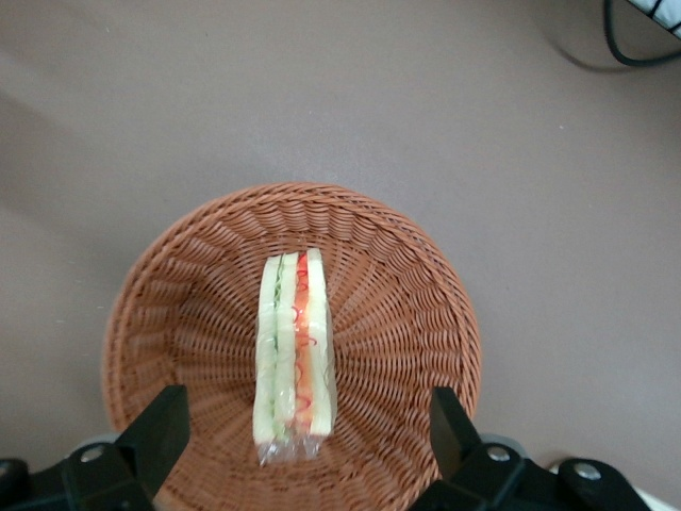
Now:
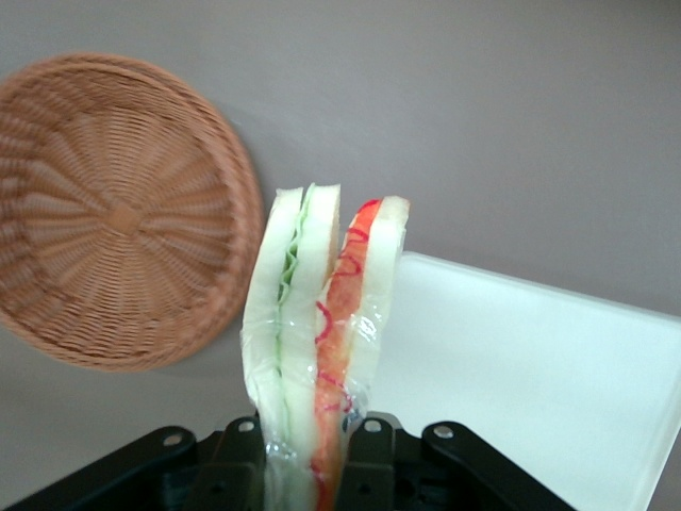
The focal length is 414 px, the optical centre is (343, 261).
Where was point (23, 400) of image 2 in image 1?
out of view
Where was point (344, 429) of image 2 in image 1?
moved
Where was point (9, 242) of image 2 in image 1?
[157, 354]
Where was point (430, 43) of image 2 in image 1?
[653, 251]
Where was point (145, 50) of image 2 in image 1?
[370, 182]
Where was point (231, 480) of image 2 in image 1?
on the gripper
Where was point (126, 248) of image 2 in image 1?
hidden
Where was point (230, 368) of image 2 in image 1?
out of view
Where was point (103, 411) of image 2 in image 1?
out of view
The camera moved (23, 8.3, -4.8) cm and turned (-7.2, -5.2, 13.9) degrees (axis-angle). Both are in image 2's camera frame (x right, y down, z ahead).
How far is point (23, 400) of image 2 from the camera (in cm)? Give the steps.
In image 1: out of view, so can't triangulate
Estimated depth: about 46.2 cm
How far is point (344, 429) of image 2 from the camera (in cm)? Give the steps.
In image 1: it moved, so can't triangulate
Estimated depth: about 11.7 cm
